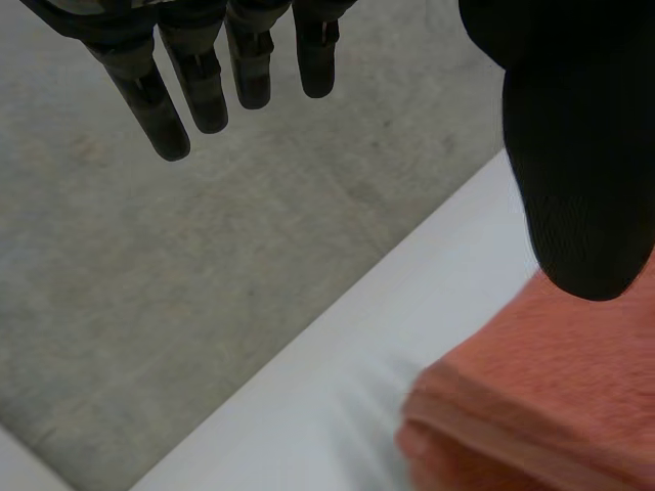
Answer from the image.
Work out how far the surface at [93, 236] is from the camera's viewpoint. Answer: 561 mm
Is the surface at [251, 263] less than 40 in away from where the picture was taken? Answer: yep
